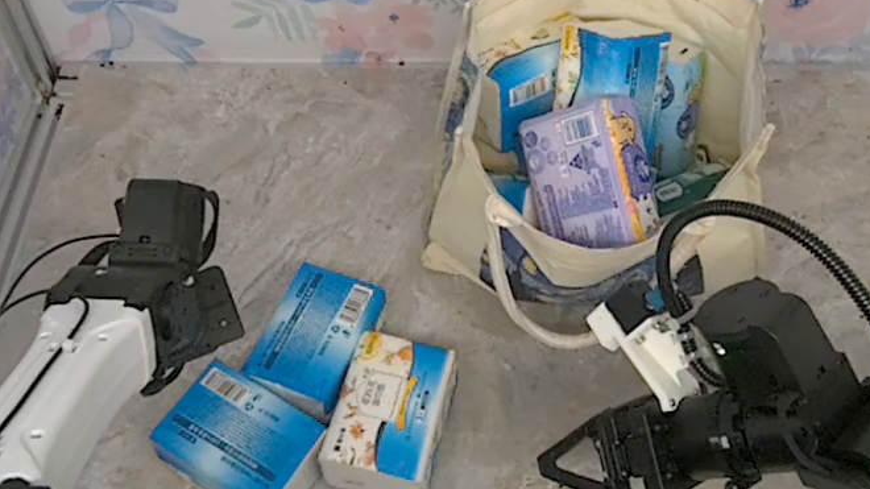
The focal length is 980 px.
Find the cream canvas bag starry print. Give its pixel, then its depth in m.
(605, 128), 0.834 m
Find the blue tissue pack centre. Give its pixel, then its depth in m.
(306, 353), 0.910 m
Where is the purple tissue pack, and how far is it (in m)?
(589, 170), 0.844 m
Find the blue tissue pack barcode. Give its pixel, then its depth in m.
(609, 66), 0.896 m
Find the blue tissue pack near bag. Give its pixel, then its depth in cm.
(525, 83), 93.9 cm
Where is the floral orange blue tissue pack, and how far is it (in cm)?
(392, 410), 87.5 cm
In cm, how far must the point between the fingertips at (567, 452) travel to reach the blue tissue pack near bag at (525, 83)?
35.3
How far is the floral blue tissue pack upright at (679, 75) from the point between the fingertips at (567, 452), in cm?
39.0
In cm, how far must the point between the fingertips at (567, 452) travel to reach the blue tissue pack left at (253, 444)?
28.1
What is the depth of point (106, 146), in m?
1.161
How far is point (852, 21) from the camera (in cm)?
122.6
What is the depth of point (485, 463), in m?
0.919
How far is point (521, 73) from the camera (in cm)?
94.6
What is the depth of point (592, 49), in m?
0.900
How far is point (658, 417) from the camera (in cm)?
67.3
